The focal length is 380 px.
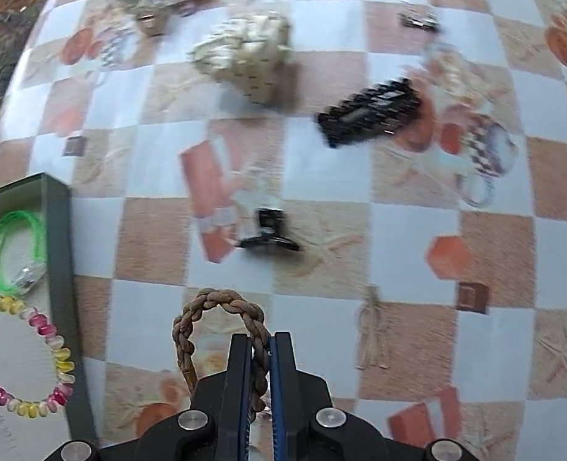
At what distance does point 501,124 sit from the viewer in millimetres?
256

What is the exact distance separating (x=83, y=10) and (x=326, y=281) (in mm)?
416

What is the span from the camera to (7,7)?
1.82 m

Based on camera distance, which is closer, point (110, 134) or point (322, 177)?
point (322, 177)

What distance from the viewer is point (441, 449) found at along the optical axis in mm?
61

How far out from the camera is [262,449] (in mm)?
232

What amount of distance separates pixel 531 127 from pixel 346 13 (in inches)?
7.36

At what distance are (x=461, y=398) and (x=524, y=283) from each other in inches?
3.66

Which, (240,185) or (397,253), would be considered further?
(240,185)

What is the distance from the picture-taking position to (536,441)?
201 mm

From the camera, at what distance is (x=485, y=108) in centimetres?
26.1

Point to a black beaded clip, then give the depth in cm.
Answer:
[371, 112], 26.3 cm

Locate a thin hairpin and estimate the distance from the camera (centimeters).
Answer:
(371,329), 24.1 centimeters

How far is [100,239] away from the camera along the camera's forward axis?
0.28 metres

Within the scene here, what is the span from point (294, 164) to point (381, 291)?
11.0 cm

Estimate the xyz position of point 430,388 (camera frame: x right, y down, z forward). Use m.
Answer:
(0.101, 0.105, 0.226)

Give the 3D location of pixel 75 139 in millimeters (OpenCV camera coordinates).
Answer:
(-194, -88, 309)

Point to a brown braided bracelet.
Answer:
[205,316]

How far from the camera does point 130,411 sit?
0.25 m

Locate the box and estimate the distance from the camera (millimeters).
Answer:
(59, 224), 271 millimeters

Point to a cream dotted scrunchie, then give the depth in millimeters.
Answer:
(248, 53), 247 millimeters

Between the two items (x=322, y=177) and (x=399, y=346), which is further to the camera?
(x=322, y=177)

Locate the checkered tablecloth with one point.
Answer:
(512, 261)
